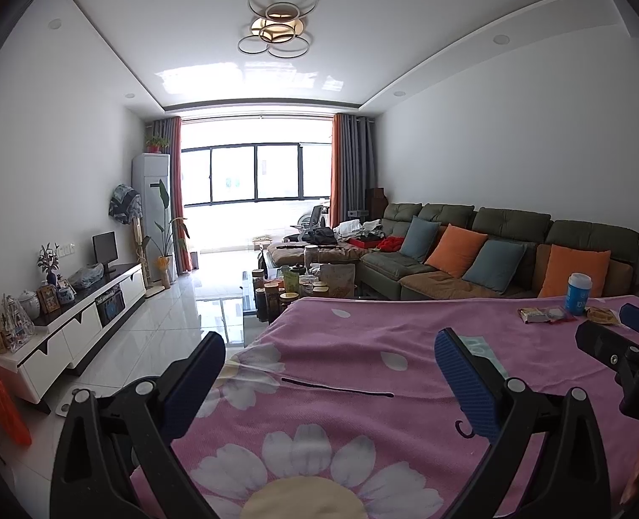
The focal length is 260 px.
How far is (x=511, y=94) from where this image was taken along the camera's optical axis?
53.59 inches

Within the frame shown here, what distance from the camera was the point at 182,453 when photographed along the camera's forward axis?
0.147 m

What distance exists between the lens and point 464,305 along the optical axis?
42.4 centimetres

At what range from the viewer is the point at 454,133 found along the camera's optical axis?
217.2 centimetres

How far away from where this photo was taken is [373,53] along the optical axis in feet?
6.210

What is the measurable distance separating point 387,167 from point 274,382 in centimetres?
377.4

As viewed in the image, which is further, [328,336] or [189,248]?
[189,248]

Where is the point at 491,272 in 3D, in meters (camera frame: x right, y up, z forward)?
(1.108, -0.088, 1.408)

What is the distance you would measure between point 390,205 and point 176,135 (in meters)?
3.203

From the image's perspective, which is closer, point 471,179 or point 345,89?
point 471,179

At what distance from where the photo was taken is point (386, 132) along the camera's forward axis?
11.446ft

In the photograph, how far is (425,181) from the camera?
9.043 feet

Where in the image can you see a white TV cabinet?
(82, 318)

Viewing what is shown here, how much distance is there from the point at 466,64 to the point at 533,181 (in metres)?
1.349

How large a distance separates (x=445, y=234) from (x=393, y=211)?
47.23 inches

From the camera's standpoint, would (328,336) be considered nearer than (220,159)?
Yes

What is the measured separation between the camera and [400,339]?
1.086ft

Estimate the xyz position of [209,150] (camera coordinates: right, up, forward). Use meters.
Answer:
(-2.182, 2.148, 4.482)
